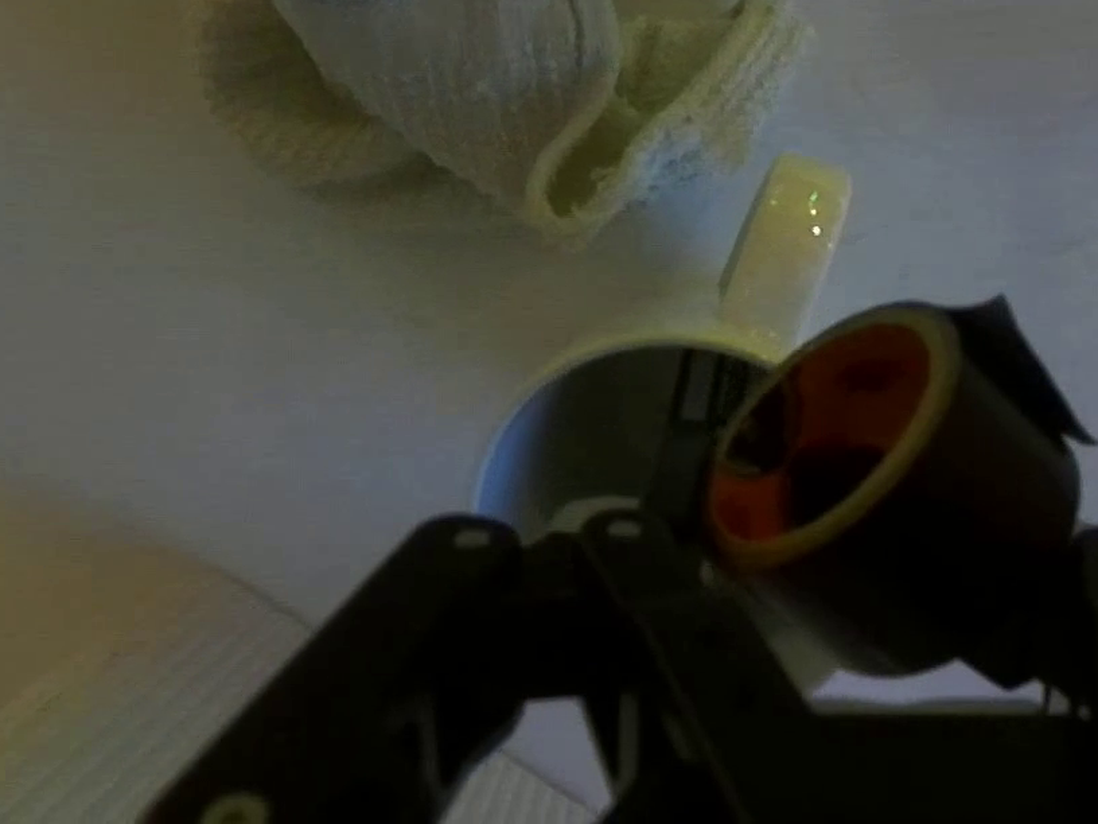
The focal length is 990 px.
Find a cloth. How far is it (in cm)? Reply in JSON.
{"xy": [416, 45], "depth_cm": 21.9}
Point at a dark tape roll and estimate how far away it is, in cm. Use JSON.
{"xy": [894, 465], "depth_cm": 12.6}
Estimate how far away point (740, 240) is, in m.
0.26
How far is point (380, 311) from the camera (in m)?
0.30
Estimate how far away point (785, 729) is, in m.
0.08
